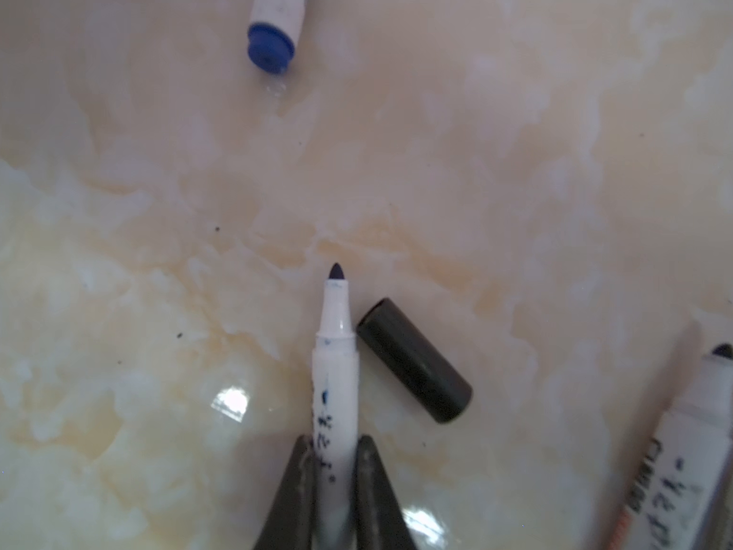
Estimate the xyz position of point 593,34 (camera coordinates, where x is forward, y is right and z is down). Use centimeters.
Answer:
(10.6, 6.9, -6.9)

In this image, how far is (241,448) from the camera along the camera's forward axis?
0.10 m

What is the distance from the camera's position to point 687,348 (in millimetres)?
109

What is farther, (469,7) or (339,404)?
(469,7)

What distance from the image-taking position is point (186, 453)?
0.307ft

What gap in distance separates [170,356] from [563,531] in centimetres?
13.1

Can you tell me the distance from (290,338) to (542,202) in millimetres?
87

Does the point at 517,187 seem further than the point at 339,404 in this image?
Yes

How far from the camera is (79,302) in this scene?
0.09 metres

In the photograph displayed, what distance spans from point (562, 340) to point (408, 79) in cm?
8.9

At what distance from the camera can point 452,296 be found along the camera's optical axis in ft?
0.33

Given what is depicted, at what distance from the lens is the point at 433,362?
9.3cm

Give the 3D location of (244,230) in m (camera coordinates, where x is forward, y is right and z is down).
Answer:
(0.095, -0.038, -0.013)

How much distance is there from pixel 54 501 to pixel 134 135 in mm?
109

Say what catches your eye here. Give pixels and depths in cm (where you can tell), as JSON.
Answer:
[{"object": "black pen cap", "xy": [413, 359], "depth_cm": 9.2}, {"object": "white pen", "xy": [334, 382]}]

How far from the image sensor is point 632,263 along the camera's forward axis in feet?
0.35

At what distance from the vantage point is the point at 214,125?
0.09 meters
